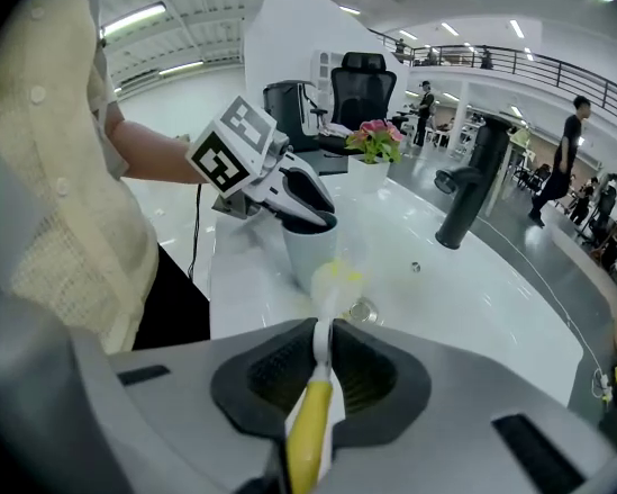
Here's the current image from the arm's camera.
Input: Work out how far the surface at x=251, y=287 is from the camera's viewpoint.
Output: 19.3 centimetres
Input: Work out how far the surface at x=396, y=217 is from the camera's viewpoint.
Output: 28.3 centimetres
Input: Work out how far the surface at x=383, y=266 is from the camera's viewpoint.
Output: 24.6 centimetres
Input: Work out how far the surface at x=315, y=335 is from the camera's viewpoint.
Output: 10.0 centimetres
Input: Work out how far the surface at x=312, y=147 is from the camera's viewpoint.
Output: 246.4 centimetres
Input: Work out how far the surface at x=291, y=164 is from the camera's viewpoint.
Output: 22.3 centimetres
